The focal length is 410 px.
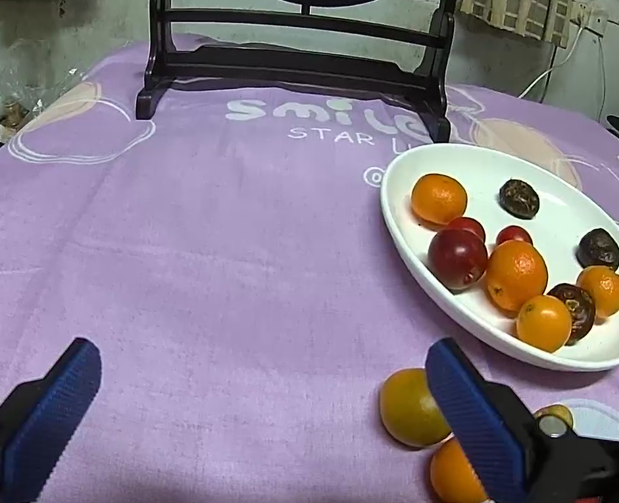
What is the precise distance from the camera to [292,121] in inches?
15.80

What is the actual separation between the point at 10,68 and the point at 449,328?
1.342 meters

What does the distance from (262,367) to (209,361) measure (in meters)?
0.027

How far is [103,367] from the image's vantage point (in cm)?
17.9

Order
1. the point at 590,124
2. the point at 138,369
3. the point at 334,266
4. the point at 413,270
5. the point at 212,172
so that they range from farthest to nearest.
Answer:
the point at 590,124 > the point at 212,172 > the point at 334,266 > the point at 413,270 > the point at 138,369

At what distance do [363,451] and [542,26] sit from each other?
3.572 feet

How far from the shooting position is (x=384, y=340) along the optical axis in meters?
0.227

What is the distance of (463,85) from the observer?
1.899 feet

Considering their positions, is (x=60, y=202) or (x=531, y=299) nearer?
(x=531, y=299)

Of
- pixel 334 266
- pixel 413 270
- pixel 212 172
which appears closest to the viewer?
pixel 413 270

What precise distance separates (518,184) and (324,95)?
261 mm

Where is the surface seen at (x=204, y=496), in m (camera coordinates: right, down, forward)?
(-0.042, 0.106, 0.147)

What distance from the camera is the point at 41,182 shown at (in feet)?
0.873

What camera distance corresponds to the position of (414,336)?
23.1 cm

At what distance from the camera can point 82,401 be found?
0.090m

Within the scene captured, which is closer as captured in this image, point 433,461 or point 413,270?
point 433,461

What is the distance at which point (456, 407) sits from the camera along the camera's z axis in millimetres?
95

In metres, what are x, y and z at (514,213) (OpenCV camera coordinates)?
(0.189, -0.032, 0.337)

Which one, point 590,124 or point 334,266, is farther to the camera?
point 590,124

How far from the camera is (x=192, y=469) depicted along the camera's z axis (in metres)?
0.155

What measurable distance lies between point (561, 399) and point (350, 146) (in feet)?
0.925

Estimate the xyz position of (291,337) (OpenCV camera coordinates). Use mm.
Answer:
(-9, 47, 218)

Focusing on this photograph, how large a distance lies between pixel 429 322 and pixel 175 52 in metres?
0.407
